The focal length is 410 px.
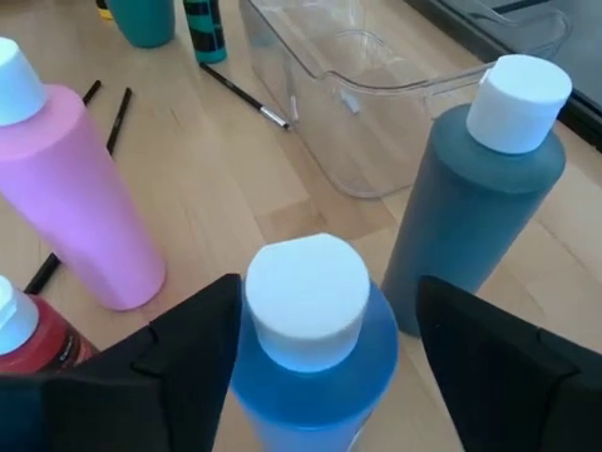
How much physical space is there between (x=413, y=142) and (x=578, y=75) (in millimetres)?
2038

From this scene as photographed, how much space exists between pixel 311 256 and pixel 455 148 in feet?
0.286

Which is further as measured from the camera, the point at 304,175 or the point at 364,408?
the point at 304,175

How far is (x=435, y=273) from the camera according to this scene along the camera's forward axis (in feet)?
0.630

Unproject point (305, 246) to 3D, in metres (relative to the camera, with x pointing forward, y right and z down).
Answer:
(0.095, 0.001, 0.005)

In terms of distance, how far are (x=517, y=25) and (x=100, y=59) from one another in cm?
230.6

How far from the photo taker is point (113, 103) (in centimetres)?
38.9

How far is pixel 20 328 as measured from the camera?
16.3cm

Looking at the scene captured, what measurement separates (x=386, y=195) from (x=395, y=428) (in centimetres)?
16.6

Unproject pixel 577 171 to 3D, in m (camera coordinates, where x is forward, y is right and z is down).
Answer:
(0.332, 0.225, -0.045)

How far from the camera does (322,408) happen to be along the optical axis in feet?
0.314

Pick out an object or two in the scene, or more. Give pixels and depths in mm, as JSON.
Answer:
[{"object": "grey bottle", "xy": [479, 214], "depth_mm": 152}, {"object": "pink bottle", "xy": [60, 202], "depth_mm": 175}, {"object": "white cap", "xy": [309, 295], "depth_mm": 88}]

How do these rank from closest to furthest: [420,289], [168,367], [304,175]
[168,367], [420,289], [304,175]

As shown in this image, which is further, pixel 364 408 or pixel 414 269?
pixel 414 269

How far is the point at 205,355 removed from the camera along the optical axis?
7.4 cm

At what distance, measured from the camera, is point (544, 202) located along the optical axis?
313mm

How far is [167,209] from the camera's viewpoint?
311 millimetres

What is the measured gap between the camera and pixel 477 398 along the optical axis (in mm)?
78
